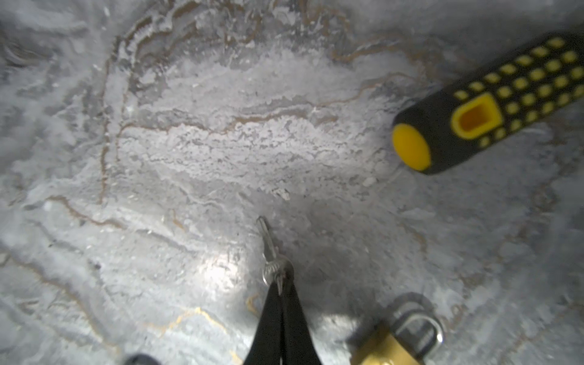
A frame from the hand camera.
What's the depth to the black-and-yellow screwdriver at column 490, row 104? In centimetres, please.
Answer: About 6.4 cm
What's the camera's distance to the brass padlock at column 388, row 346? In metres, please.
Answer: About 0.089 m
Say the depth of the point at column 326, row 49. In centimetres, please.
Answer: About 9.4 cm
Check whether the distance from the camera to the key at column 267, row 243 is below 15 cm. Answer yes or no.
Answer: Yes
